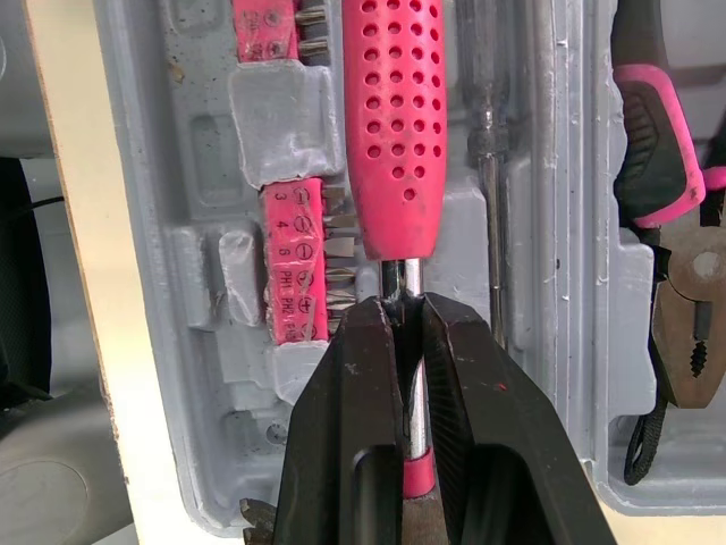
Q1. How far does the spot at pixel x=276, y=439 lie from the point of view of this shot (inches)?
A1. 5.7 inches.

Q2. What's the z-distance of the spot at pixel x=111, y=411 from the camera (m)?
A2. 0.162 metres.

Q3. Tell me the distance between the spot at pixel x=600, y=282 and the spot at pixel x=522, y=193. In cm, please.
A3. 3.4 centimetres.

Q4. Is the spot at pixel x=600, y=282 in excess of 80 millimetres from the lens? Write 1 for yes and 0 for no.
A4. 1

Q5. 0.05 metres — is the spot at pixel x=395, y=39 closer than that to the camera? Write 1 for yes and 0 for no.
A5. 0

